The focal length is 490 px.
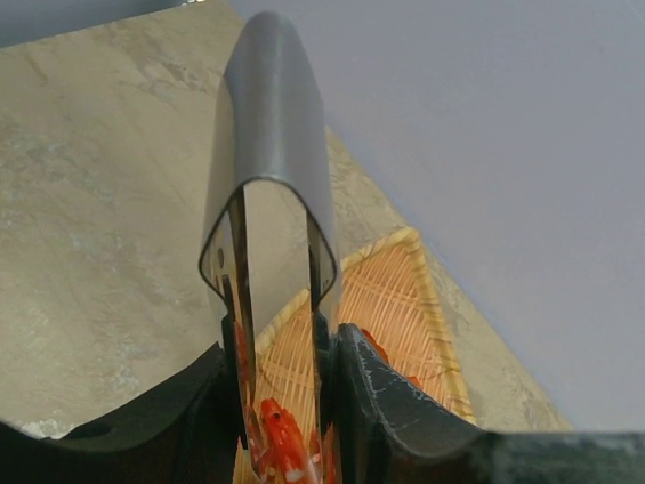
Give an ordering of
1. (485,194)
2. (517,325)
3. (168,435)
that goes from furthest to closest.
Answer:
(517,325) → (485,194) → (168,435)

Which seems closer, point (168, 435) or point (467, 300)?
point (168, 435)

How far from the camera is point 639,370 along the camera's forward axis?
0.434 m

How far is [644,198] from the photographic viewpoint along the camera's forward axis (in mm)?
368

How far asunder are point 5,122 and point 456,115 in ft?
1.069

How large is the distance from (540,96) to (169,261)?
0.970ft

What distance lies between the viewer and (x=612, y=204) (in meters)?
0.382

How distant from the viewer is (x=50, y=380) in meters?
0.251

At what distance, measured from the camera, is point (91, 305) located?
278 millimetres

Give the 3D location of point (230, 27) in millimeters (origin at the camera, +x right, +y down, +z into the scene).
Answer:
(-84, -193, 446)

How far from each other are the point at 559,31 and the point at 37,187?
36.0cm

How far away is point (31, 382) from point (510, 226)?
373mm

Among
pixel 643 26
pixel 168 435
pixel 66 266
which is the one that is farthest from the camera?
pixel 643 26

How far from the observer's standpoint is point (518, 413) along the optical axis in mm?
453

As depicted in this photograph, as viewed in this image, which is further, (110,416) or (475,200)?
(475,200)

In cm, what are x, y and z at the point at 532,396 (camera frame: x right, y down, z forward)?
(20.4, 15.0, 47.5)

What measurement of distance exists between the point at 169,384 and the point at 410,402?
46mm

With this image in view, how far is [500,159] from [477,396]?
0.675 feet

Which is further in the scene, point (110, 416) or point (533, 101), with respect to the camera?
point (533, 101)

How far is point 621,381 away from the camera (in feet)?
1.468

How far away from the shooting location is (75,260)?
11.14 inches

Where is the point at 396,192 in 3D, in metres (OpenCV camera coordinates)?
(0.070, -0.047, 0.471)

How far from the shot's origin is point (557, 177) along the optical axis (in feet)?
1.289
